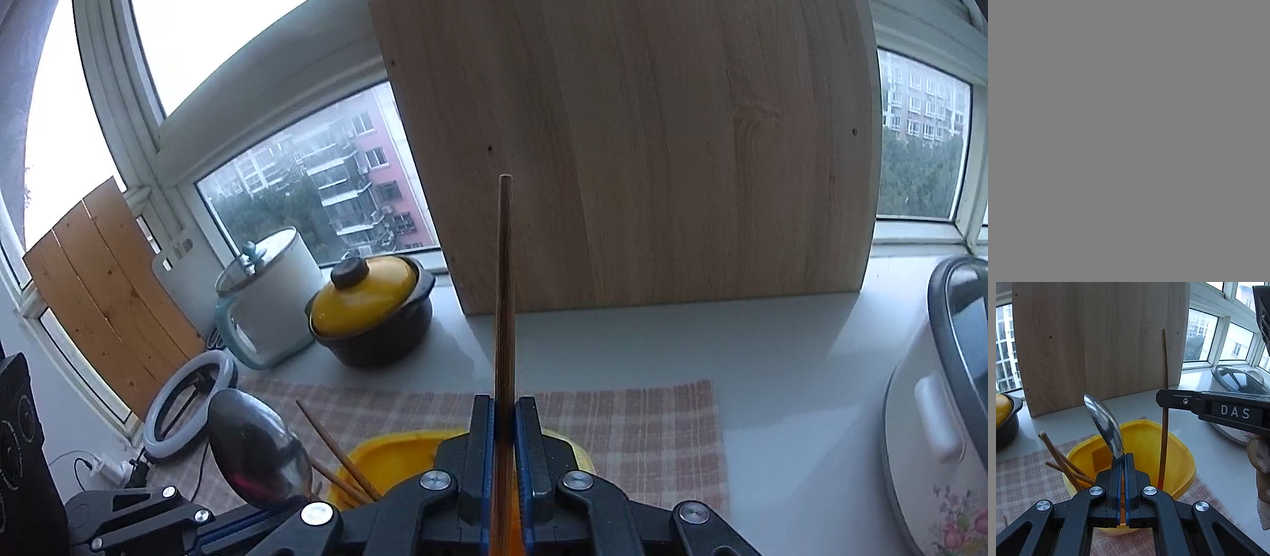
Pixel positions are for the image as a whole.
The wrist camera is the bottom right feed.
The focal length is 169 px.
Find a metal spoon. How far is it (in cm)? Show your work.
Location: (1105, 426)
Endpoints: (1097, 430), (1115, 420)
Size in pixels = √((1115 - 1097)² + (430 - 420)²) = 21 px
Physical size ≈ 1.4 cm
Distance from the camera = focal length × physical size / size in pixels = 169 × 1.4 / 21 = 11.3 cm
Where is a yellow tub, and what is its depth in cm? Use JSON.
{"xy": [1186, 461], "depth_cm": 19.7}
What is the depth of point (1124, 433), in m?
0.234
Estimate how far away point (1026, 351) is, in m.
0.335
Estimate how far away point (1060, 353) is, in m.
0.381
